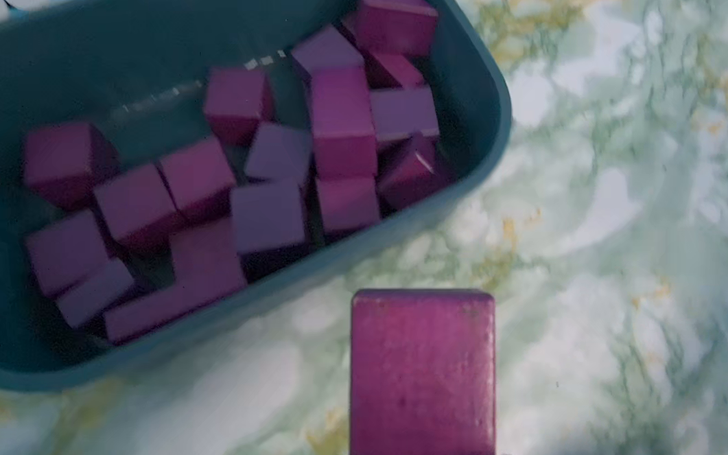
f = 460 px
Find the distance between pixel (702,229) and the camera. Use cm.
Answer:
25.6 centimetres.
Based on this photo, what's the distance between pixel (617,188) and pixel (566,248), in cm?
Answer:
5.2 centimetres.
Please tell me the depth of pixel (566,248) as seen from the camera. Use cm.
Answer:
25.3 centimetres.
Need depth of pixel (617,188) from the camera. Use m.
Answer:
0.266 metres.
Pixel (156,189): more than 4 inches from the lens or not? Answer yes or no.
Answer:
Yes.
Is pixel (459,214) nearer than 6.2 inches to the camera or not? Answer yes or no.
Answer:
No.
